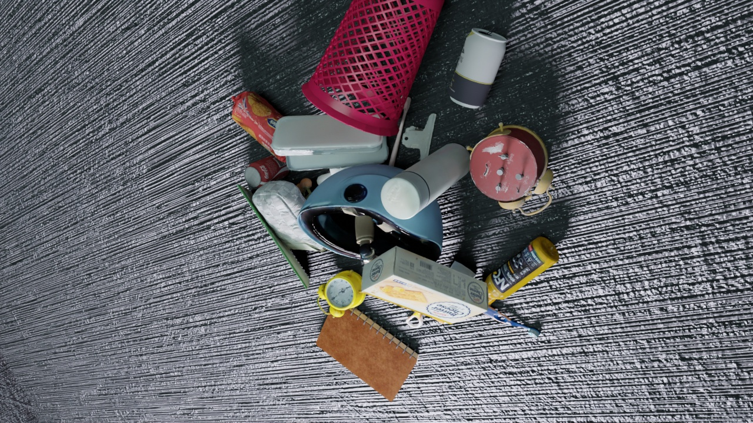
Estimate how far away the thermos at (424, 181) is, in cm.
88.3
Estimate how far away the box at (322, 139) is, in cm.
103.1
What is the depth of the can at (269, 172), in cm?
113.8
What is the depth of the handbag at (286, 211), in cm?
111.0
